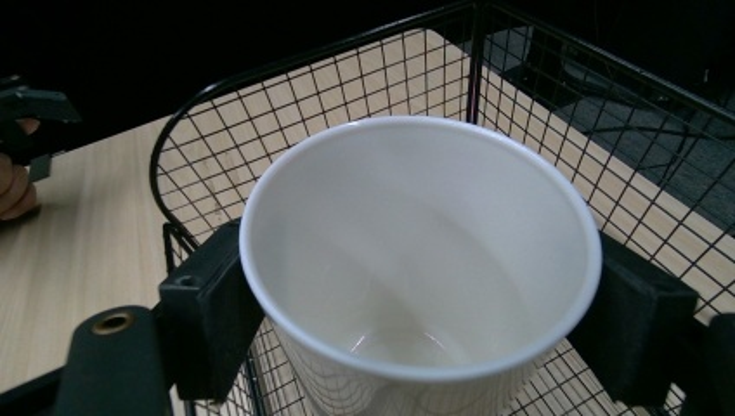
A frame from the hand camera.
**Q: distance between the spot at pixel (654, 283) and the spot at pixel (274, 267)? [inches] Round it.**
I get 3 inches.

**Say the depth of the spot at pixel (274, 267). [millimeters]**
Roughly 80 millimeters from the viewpoint.

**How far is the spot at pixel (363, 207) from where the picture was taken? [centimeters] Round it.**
It's about 10 centimeters away.

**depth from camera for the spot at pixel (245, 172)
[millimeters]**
Depth: 379 millimeters.

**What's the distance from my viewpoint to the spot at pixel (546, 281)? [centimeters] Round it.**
I'd say 8 centimeters.

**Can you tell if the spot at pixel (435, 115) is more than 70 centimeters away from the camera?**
no

